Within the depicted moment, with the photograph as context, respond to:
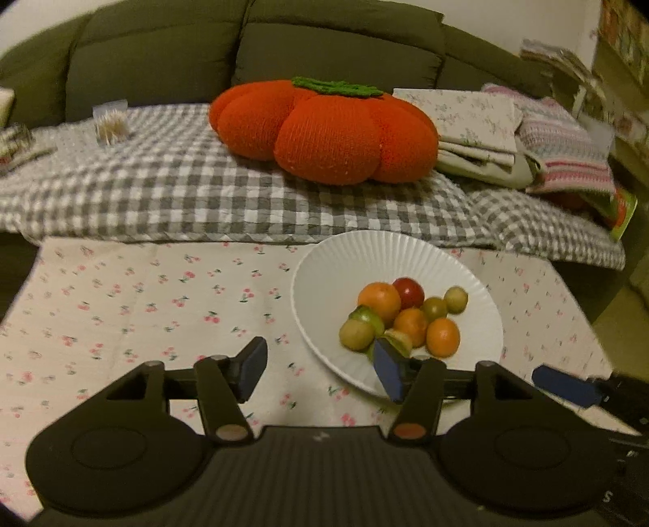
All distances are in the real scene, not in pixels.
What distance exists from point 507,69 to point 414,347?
106.5 centimetres

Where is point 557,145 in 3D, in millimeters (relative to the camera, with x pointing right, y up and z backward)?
(545, 293, -489)

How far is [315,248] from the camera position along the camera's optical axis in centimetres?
30.9

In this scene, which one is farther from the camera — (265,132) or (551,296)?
(551,296)

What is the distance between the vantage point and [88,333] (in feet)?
0.752

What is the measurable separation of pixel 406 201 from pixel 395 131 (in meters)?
0.104

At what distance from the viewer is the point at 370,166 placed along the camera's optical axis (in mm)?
352

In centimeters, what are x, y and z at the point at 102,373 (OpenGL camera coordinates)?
(-19.4, -8.9, -20.6)

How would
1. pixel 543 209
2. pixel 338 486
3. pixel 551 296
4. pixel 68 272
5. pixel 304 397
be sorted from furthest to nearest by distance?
1. pixel 543 209
2. pixel 551 296
3. pixel 68 272
4. pixel 304 397
5. pixel 338 486

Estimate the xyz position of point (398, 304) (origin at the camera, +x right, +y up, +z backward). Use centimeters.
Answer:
(7.3, -2.9, -27.6)

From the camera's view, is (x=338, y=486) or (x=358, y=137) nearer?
(x=338, y=486)

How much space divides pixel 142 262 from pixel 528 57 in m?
1.495

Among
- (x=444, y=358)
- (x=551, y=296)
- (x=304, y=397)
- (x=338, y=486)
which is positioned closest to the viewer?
(x=338, y=486)

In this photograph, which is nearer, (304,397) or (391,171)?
(304,397)

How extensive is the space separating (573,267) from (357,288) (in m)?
0.561

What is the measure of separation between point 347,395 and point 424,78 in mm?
852

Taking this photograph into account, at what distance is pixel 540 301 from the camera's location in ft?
1.165

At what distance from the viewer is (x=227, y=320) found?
0.896 ft

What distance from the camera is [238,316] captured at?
0.277 meters

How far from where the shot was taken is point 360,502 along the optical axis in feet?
0.133

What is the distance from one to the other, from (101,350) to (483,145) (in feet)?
2.249

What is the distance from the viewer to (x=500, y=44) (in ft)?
2.674

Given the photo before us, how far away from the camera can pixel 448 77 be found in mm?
721
